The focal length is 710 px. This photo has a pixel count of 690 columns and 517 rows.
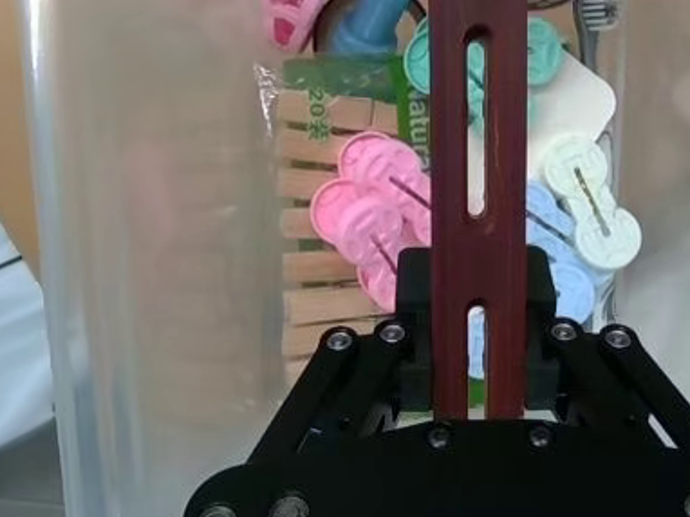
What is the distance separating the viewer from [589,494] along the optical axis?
11.0cm

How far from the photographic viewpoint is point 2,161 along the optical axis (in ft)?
1.415

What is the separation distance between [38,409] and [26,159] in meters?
0.417

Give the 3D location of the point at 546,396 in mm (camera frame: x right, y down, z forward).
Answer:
(43, 29, 149)

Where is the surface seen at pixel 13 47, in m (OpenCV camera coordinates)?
(-0.188, -0.120, 0.415)

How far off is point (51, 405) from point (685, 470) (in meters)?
0.759

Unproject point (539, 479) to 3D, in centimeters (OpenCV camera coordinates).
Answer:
(3.1, 3.5, 11.4)

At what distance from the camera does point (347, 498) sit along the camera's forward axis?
4.56 inches

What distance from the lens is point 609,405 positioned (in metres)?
0.136

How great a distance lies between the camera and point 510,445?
12.0cm

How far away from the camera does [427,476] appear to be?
11.7 centimetres

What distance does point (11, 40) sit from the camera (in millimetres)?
414

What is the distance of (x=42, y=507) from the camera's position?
3.487 feet

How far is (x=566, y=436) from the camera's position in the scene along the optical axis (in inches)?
4.74
